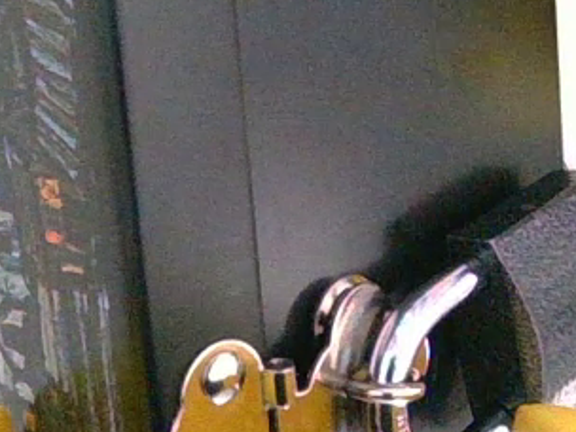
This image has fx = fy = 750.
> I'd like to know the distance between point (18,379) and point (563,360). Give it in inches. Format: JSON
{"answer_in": 3.0}
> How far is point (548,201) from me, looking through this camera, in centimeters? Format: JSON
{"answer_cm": 11.2}
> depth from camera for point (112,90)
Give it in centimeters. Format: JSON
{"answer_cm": 7.3}
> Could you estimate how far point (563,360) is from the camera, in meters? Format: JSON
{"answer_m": 0.111}
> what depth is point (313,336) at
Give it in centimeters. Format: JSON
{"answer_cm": 9.4}
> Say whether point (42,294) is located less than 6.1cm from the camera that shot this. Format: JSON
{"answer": false}
